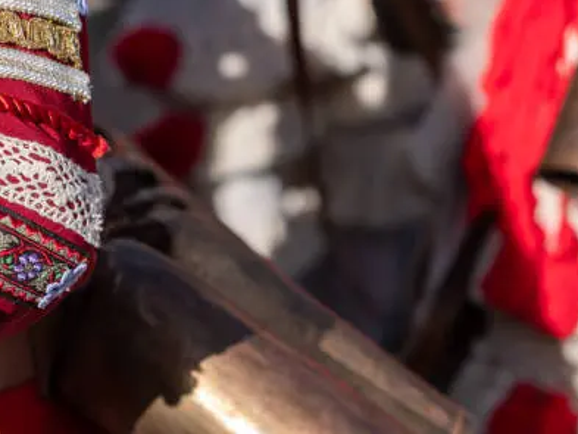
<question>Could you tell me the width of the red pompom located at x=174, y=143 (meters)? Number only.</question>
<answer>0.06</answer>
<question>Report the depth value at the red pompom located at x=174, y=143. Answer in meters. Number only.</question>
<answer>1.61</answer>
